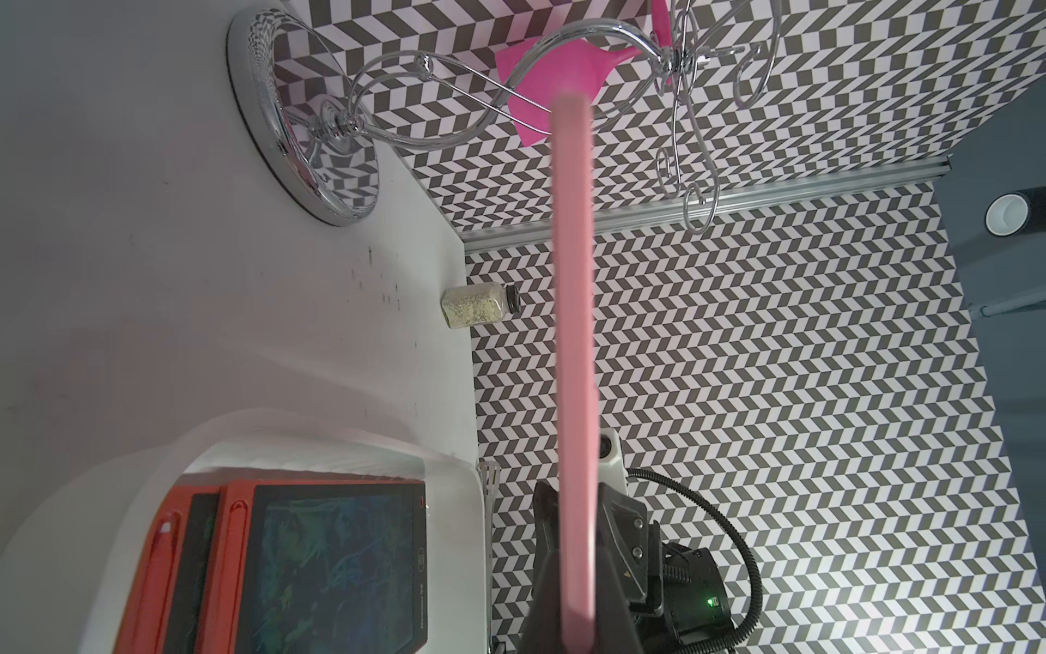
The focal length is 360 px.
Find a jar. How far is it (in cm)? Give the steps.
Pixel: (477, 303)
Edge pixels: (477, 284), (483, 323)
Apparent size = sqrt((483 - 477)^2 + (323 - 284)^2) = 39 px
True size ≈ 6.1 cm
Distance from the camera = focal length * true size / apparent size = 360 * 6.1 / 39 = 56.3 cm
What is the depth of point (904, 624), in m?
0.597
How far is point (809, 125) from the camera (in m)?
0.578
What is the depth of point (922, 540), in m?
0.613
